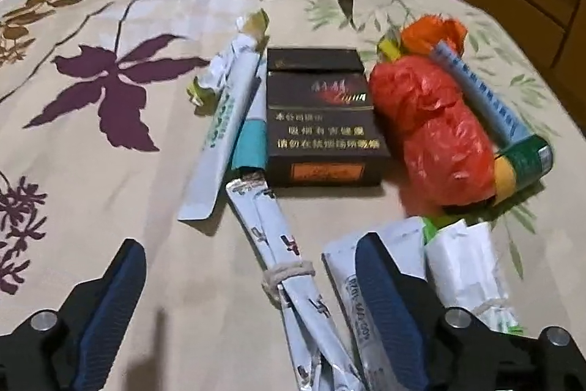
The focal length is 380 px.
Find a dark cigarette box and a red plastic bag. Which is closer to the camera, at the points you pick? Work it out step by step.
Dark cigarette box: pixel (323, 134), depth ≈ 16.8 cm
Red plastic bag: pixel (449, 160), depth ≈ 13.3 cm
Comparison: 13.3 < 16.8
Answer: red plastic bag
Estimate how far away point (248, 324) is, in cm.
13.1
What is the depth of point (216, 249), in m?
0.154
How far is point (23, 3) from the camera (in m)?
0.425
